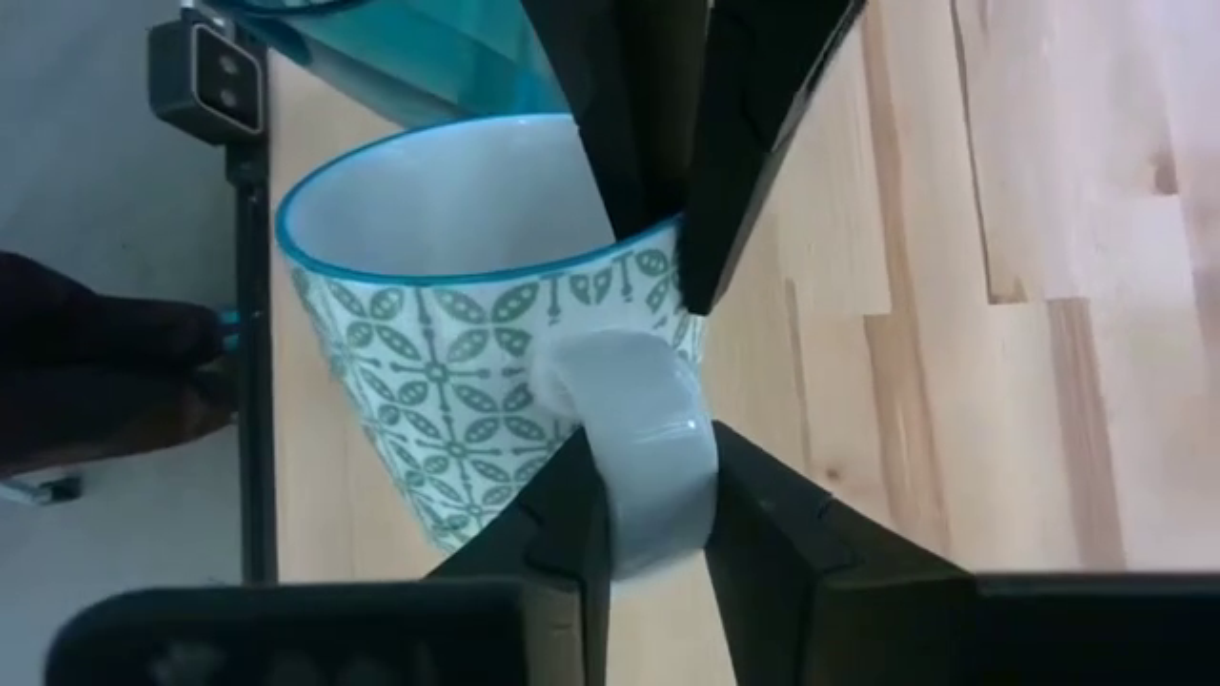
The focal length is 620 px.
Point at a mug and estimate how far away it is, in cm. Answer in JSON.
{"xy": [506, 326], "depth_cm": 10.3}
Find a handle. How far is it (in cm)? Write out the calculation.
Location: (612, 380)
Edge pixels: (594, 333), (690, 551)
Apparent size = sqrt((690 - 594)^2 + (551 - 333)^2) = 238 px
Physical size: about 3.8 cm
Distance from the camera = focal length * physical size / apparent size = 620 * 3.8 / 238 = 9.9 cm
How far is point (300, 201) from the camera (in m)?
0.133
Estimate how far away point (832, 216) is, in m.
0.302
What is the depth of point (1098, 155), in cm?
28.8
